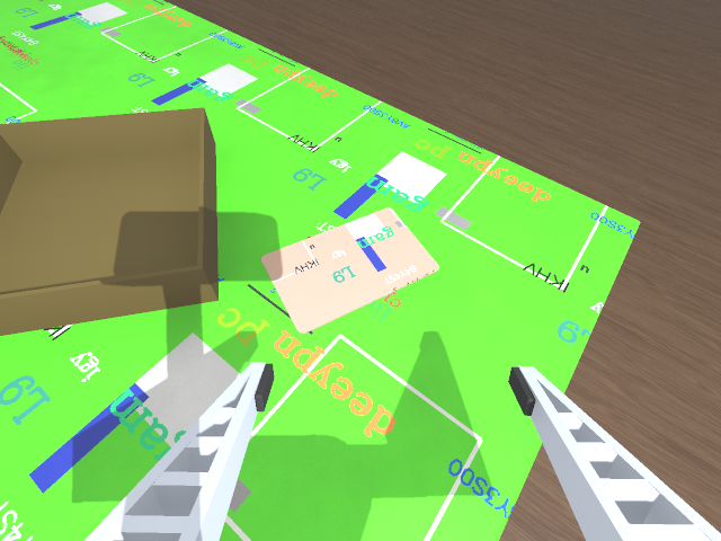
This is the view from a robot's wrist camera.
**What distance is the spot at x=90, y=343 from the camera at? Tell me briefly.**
Estimated at 17.9 centimetres.

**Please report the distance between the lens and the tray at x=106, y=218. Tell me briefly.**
22.0 centimetres from the camera.

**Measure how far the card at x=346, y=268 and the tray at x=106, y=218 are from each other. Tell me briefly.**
approx 14.2 centimetres

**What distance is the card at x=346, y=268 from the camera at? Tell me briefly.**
Maybe 21.0 centimetres.

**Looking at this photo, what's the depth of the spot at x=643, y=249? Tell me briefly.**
That's 106.7 centimetres.

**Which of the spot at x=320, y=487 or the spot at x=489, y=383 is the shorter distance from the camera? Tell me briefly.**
The spot at x=320, y=487 is closer to the camera.

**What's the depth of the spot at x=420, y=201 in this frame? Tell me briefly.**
The camera is 24.4 centimetres from the spot at x=420, y=201.

